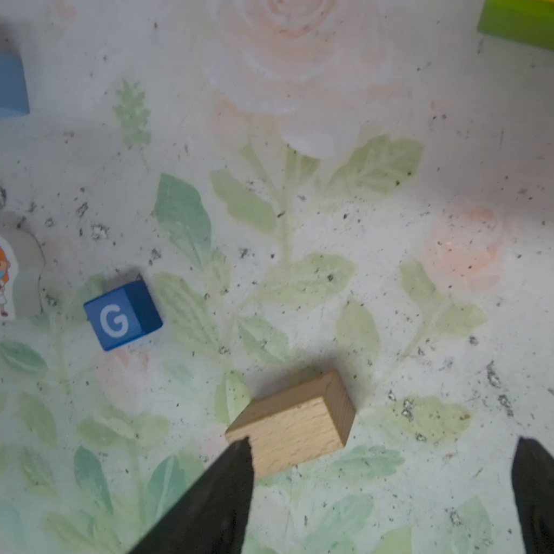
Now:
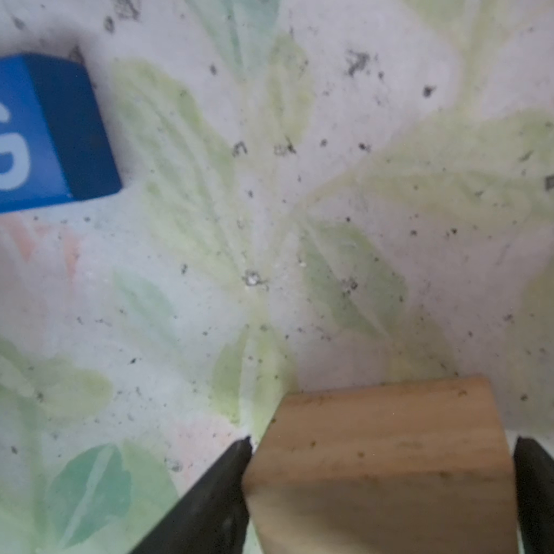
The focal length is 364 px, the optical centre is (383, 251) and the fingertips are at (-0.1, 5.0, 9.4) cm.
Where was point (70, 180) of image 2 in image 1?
[142, 327]
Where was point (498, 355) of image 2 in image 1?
[336, 358]
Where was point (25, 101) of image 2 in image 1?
[124, 302]
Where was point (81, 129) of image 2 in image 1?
[144, 305]
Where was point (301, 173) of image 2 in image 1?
[232, 300]
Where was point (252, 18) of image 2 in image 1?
[202, 246]
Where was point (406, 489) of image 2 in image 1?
[287, 419]
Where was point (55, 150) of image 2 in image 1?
[136, 317]
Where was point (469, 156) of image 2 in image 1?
[295, 276]
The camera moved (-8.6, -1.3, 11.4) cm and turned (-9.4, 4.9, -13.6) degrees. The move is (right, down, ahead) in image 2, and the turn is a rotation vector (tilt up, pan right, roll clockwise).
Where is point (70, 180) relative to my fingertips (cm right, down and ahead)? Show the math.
Same point in image 1: (142, 327)
Lens distortion: small, but non-square pixels can throw off triangulation
Estimated depth ≈ 8.1 cm
Right of the camera = (x − centre x) × depth ÷ focal length = (70 − 383) × 8.1 ÷ 364 = -7.0 cm
Down from the camera = (y − centre y) × depth ÷ focal length = (180 − 251) × 8.1 ÷ 364 = -1.6 cm
From the fingertips = (right, down, depth) − fingertips = (-7.0, -1.6, 8.1) − (-0.1, 5.0, 9.4) = (-6.9, -6.6, -1.3) cm
Between the fingers? no
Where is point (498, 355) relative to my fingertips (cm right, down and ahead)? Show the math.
Same point in image 1: (336, 358)
Lens distortion: small
Corrected for the turn = (336, 358) rotated by (9.4, -4.9, 13.6) degrees = (289, 280)
Disparity in x = 289 − 498 = -209 px
Pixels from centre = 289 − 383 = -94 px
Depth = (focal length × move right − pixels from centre × move ahead) ÷ disparity = (364 × (-8.6) − (-94) × 11.4) ÷ (-209) = (-3130.4 − (-1071.6)) ÷ (-209) = -2058.8 ÷ (-209) = 9.9 cm
Right of the camera ≈ 3.1 cm
Down from the camera ≈ 2.6 cm
From the fingertips = (right, down, depth) − fingertips = (3.1, 2.6, 9.9) − (-0.1, 5.0, 9.4) = (3.2, -2.4, 0.5) cm
Between the fingers? no
